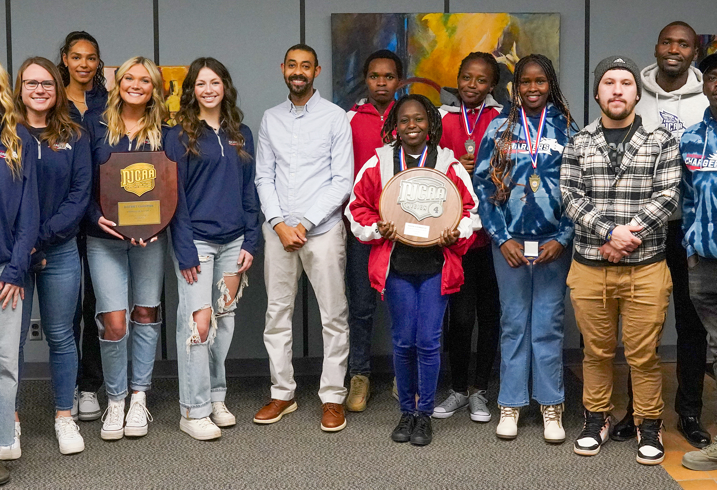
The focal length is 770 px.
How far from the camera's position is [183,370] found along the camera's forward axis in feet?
11.2

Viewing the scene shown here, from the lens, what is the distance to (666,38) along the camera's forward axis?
127 inches

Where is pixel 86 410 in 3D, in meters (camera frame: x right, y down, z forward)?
(-1.29, 0.79, 3.69)

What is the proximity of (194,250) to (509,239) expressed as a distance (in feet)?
4.41

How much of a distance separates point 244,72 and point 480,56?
1.44 meters

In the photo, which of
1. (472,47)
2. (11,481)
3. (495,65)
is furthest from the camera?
(472,47)

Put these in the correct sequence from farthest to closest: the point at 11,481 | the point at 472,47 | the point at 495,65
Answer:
the point at 472,47 > the point at 495,65 > the point at 11,481

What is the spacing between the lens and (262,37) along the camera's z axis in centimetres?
433

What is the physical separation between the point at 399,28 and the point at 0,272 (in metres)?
2.51

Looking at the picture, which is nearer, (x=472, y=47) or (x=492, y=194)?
(x=492, y=194)

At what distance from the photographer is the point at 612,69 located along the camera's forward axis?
2.97 meters

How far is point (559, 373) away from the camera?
3.37m

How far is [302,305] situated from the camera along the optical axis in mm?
4537

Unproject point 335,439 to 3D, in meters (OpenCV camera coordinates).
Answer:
(-0.10, 0.86, 3.40)

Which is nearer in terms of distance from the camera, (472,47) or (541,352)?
(541,352)

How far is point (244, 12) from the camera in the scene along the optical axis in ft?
14.2

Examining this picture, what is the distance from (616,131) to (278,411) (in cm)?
198

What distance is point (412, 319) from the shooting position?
10.7ft

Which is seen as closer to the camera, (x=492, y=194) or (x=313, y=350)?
(x=492, y=194)

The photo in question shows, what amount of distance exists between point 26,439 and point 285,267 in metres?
1.35

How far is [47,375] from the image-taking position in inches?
174

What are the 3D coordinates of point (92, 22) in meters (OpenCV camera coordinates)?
(-1.48, -1.23, 4.29)

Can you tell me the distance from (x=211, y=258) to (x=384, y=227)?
2.65 feet
